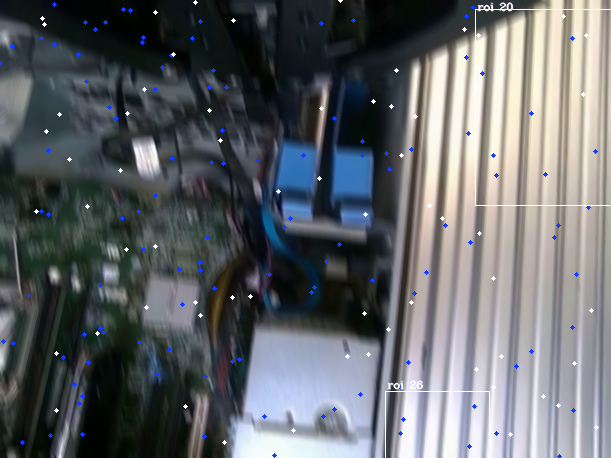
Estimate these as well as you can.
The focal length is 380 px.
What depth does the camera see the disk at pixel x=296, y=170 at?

Approx. 205 millimeters

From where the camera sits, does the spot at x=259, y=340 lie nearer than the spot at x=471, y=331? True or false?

True

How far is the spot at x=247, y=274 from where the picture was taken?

Approx. 269 millimeters

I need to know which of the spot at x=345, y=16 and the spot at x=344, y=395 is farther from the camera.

The spot at x=344, y=395

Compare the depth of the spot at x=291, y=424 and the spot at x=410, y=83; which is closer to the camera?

The spot at x=291, y=424

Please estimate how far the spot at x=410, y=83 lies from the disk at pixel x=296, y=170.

Approx. 78 millimeters

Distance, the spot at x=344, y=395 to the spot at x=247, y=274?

Approx. 117 millimeters

